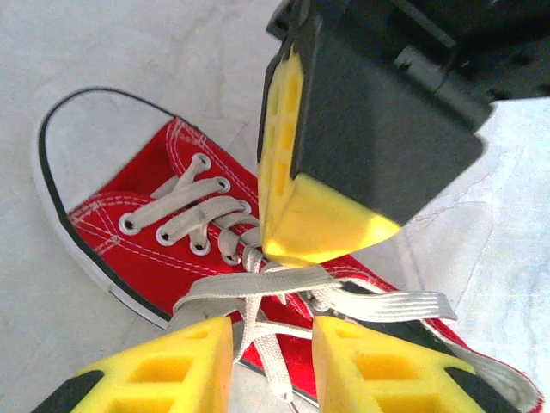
Q1. Give the horizontal offset in the image from the fingertips to the white toe cap seen at <73, 150>. No need to be exact. Reply in plain English.
A1. Measured left/right from the fingertips, the white toe cap seen at <73, 150> sits 9 cm left.

Q2. What's the remaining forward stroke to the white toe cap seen at <73, 150>? No need to be exact. Reply in plain English.
A2. In the gripper's forward direction, the gap from the tips to the white toe cap seen at <73, 150> measures 8 cm.

Q3. Need the vertical delta between the gripper's pointing axis and the white toe cap seen at <73, 150> in end-effector coordinates. No need to be exact. Reply in plain English.
A3. Measured in the wrist cam image, the white toe cap seen at <73, 150>'s vertical distance from the end effector's aim line is 3 cm up.

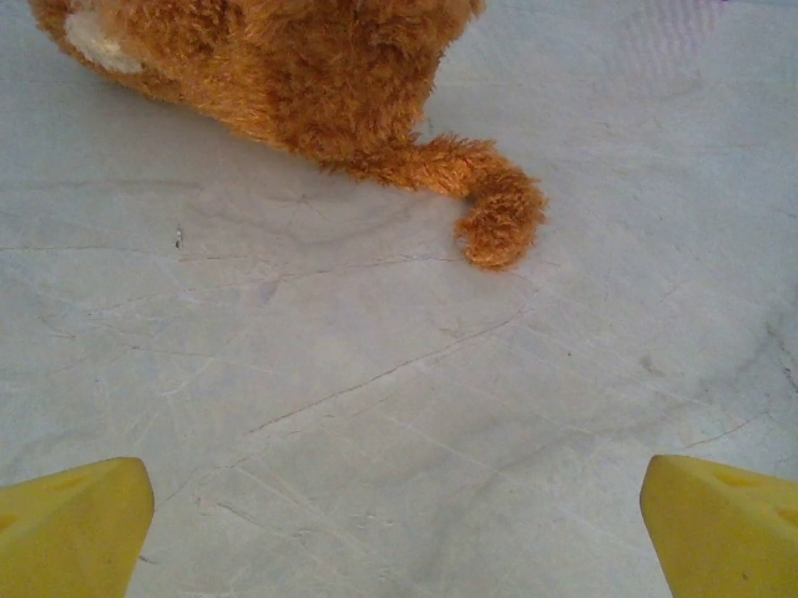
Q4. Give the horizontal offset in the image from the fingertips to the brown plush toy animal seen at <312, 75>. No need to be exact. Reply in plain English.
A4. Measured left/right from the fingertips, the brown plush toy animal seen at <312, 75> sits 3 cm left.

Q5. What's the remaining forward stroke to the brown plush toy animal seen at <312, 75>? No need to be exact. Reply in plain English.
A5. In the gripper's forward direction, the gap from the tips to the brown plush toy animal seen at <312, 75> measures 11 cm.

Q6. Need the vertical delta between the gripper's pointing axis and the brown plush toy animal seen at <312, 75> in end-effector coordinates. No need to be exact. Reply in plain English.
A6. Measured in the wrist cam image, the brown plush toy animal seen at <312, 75>'s vertical distance from the end effector's aim line is 7 cm up.

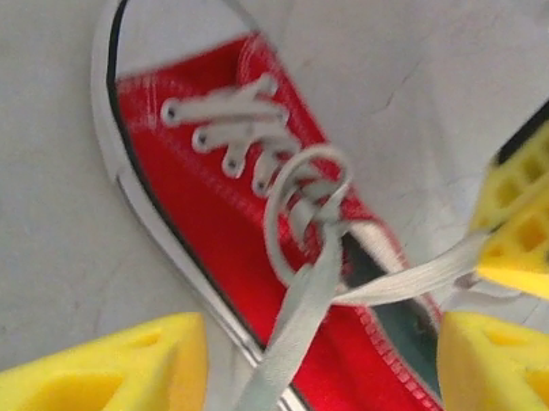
Q7. Give the horizontal offset in the image from the fingertips to the shoe seen at <219, 166>. No need to be exact. Reply in plain English.
A7. Measured left/right from the fingertips, the shoe seen at <219, 166> sits 4 cm left.

Q8. What's the remaining forward stroke to the shoe seen at <219, 166>? No need to be exact. Reply in plain English.
A8. In the gripper's forward direction, the gap from the tips to the shoe seen at <219, 166> measures 12 cm.

